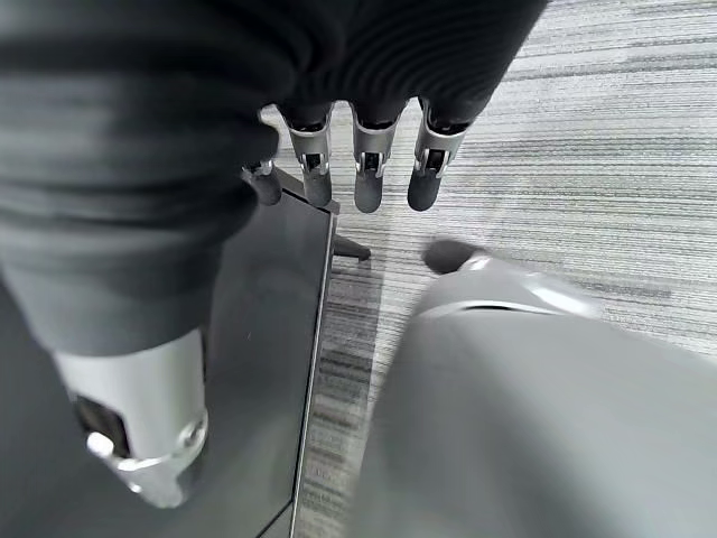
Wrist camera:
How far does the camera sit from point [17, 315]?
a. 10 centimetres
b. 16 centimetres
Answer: b.
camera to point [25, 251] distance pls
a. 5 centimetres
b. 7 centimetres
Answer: a.
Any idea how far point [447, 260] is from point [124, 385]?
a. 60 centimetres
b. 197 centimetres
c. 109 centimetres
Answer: a.
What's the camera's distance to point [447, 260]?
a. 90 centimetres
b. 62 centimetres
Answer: b.
